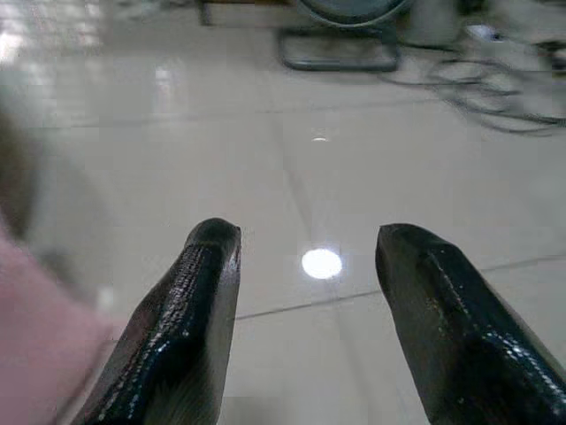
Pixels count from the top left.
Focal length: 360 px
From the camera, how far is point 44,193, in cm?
76.7 cm.
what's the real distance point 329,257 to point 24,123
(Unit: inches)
30.7 in.
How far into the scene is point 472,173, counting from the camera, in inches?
33.6 in.
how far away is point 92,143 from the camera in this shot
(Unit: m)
0.833 m.
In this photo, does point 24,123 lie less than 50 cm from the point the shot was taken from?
No.
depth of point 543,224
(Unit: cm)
79.7 cm.
